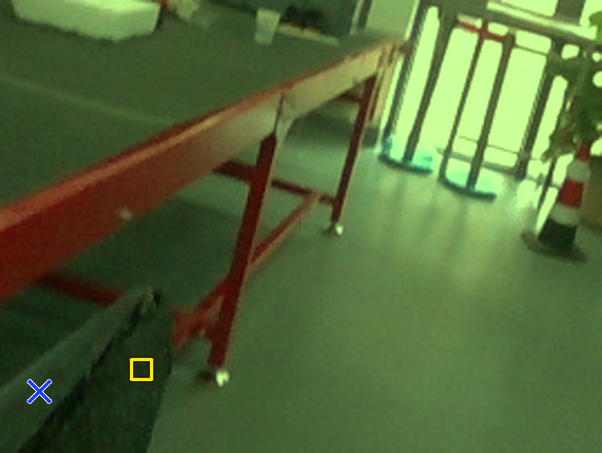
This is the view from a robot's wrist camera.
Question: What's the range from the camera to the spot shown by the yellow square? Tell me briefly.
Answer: Close to 102 mm.

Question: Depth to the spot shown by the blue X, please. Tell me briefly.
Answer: About 84 mm from the camera.

